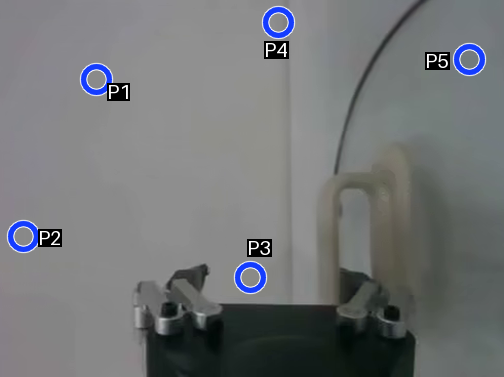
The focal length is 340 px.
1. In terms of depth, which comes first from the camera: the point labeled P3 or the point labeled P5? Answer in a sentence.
The point labeled P5 sits closer.
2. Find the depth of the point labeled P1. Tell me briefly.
Close to 47.1 centimetres.
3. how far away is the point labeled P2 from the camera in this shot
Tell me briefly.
Estimated at 46.6 centimetres.
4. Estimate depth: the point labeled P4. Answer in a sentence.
The depth is 49.3 centimetres.
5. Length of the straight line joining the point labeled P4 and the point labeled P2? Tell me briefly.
~46.9 centimetres
